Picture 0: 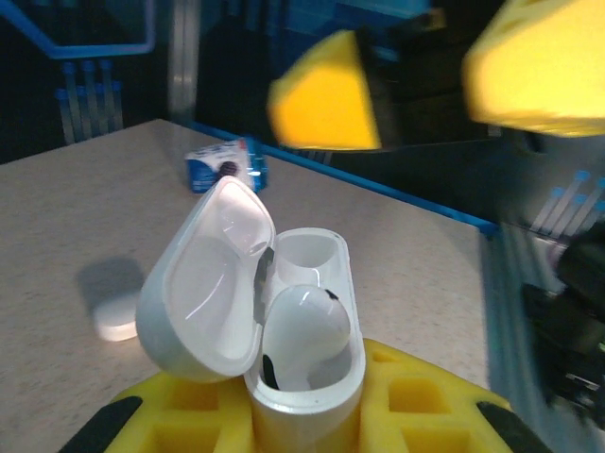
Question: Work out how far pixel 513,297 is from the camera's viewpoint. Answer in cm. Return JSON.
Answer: {"result_cm": 51.0}

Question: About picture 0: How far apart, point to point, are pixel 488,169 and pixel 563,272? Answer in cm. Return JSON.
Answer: {"result_cm": 33.5}

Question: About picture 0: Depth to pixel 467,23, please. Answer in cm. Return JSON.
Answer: {"result_cm": 15.2}

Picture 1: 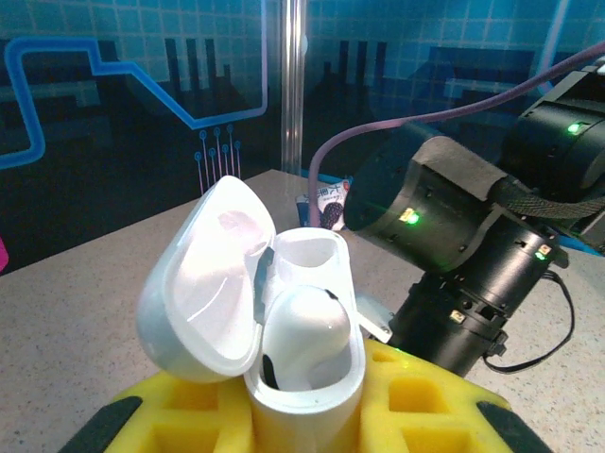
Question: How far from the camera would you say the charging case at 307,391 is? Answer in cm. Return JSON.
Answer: {"result_cm": 5.8}

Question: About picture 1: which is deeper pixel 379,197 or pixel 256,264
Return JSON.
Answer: {"result": "pixel 379,197"}

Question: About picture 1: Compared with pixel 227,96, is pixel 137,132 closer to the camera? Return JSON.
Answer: {"result": true}

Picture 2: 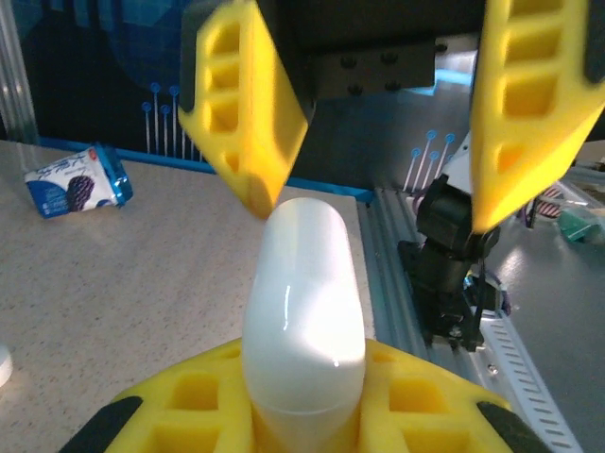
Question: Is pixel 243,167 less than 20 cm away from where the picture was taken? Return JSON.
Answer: {"result": true}

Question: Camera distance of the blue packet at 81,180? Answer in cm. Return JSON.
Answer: {"result_cm": 48.7}

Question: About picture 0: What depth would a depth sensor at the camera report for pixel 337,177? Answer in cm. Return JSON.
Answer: {"result_cm": 77.4}

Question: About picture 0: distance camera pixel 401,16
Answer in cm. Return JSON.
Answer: {"result_cm": 62.6}

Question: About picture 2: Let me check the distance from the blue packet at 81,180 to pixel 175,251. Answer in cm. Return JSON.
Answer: {"result_cm": 16.0}

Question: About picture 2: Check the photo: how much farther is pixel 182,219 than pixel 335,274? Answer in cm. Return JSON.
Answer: {"result_cm": 48.1}

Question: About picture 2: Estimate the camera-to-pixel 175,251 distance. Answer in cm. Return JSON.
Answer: {"result_cm": 48.1}

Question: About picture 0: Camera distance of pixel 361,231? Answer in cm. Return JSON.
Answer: {"result_cm": 57.9}

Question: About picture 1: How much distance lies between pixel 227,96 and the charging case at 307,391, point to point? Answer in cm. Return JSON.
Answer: {"result_cm": 76.3}

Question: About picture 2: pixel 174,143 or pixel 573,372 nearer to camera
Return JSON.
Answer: {"result": "pixel 573,372"}

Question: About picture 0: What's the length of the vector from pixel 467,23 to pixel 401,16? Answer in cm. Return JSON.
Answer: {"result_cm": 55.9}

